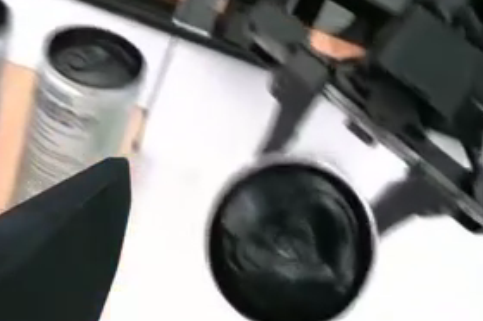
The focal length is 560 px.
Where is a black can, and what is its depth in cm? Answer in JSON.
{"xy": [292, 235], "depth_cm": 19.2}
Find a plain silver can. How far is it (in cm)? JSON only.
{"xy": [94, 62], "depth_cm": 30.2}
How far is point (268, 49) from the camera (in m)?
0.333
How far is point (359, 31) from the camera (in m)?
1.067
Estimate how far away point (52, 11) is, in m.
0.693
